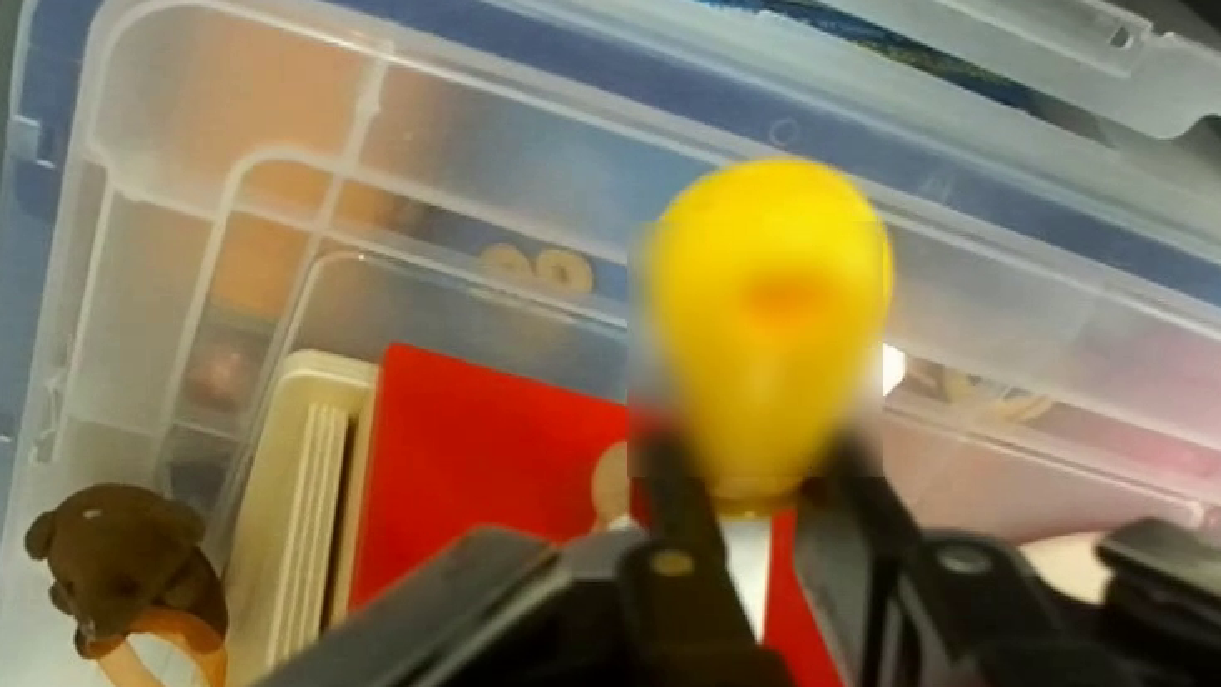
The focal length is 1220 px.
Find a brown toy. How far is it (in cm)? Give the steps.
Location: (113, 541)
Edge pixels: (53, 579), (202, 552)
Size in the image = sqrt((202 - 53)**2 + (579 - 552)**2) = 151 px
Actual size ~ 3.6 cm
Distance = focal length * actual size / size in the image = 1220 * 3.6 / 151 = 29.1 cm
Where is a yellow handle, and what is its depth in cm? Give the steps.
Location: (771, 253)
Edge pixels: (665, 361), (889, 303)
Size in the image = sqrt((889 - 665)**2 + (361 - 303)**2) = 231 px
Actual size ~ 3.0 cm
Distance = focal length * actual size / size in the image = 1220 * 3.0 / 231 = 15.8 cm
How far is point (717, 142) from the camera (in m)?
0.25
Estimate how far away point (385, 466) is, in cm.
23.9
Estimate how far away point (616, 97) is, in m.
0.24
